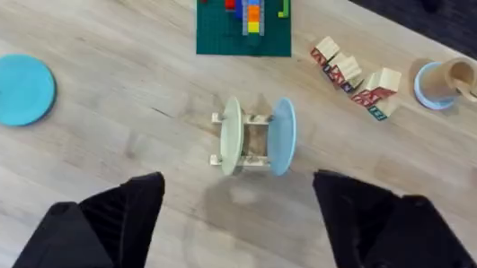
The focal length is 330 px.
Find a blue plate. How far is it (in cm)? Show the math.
Pixel: (15, 90)
Opposite edges: (17, 55), (17, 125)
Size in pixels = 125 - 55 = 70 px
Real size ~ 11.3 cm
Distance from the camera = focal length * real size / size in pixels = 330 * 11.3 / 70 = 53.3 cm
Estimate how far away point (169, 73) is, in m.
0.54
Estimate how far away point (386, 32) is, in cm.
57.3
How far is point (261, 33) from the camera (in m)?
0.49
